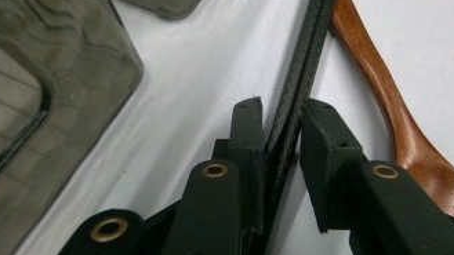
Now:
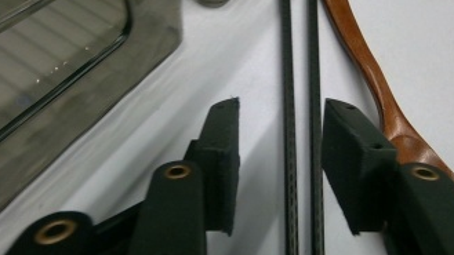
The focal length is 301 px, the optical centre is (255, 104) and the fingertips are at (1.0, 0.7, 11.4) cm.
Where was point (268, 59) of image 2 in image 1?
[254, 78]
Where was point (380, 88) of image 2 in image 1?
[388, 98]
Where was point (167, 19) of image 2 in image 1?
[118, 49]
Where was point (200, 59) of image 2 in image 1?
[170, 94]
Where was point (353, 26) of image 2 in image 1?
[351, 14]
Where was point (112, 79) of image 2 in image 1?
[51, 157]
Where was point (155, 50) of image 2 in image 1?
[108, 97]
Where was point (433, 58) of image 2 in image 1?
out of view
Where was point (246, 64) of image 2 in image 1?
[227, 88]
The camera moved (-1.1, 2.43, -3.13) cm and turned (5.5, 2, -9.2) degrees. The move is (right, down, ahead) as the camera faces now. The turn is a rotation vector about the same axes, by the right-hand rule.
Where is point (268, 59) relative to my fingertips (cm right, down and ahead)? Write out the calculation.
Same point in image 1: (254, 78)
Lens distortion: small
Without the rotation = (254, 78) rotated by (-5.5, -2, 9.2) degrees = (245, 106)
Shift in y = 106 − 59 = 47 px
Pixels from centre = 106 − 104 = 2 px
Depth = (focal length × move down − pixels from centre × move ahead) ÷ shift = (301 × 2.43 − 2 × (-3.13)) ÷ 47 = (731.43 − (-6.26)) ÷ 47 = 737.69 ÷ 47 = 15.7 cm
Right of the camera = (x − centre x) × depth ÷ focal length = (268 − 255) × 15.7 ÷ 301 = 0.7 cm
Down from the camera = (y − centre y) × depth ÷ focal length = (59 − 104) × 15.7 ÷ 301 = -2.3 cm
Offset = (right, down, depth) − fingertips = (0.7, -2.3, 15.7) − (1.0, 0.7, 11.4) = (-0.3, -3.0, 4.3) cm
If I closed now, would that point be between the fingertips? no
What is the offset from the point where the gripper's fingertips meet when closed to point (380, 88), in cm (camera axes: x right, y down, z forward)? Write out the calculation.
Same point in image 1: (388, 98)
Lens distortion: small
Without the rotation = (388, 98) rotated by (-5.5, -2, 9.2) degrees = (373, 147)
Shift in y = 147 − 88 = 59 px
Pixels from centre = 147 − 104 = 43 px
Depth = (focal length × move down − pixels from centre × move ahead) ÷ shift = (301 × 2.43 − 43 × (-3.13)) ÷ 59 = (731.43 − (-134.59)) ÷ 59 = 866.02 ÷ 59 = 14.7 cm
Right of the camera = (x − centre x) × depth ÷ focal length = (380 − 255) × 14.7 ÷ 301 = 6.1 cm
Down from the camera = (y − centre y) × depth ÷ focal length = (88 − 104) × 14.7 ÷ 301 = -0.8 cm
Offset = (right, down, depth) − fingertips = (6.1, -0.8, 14.7) − (1.0, 0.7, 11.4) = (5.1, -1.5, 3.3) cm
If I closed now, would that point be between the fingertips? no
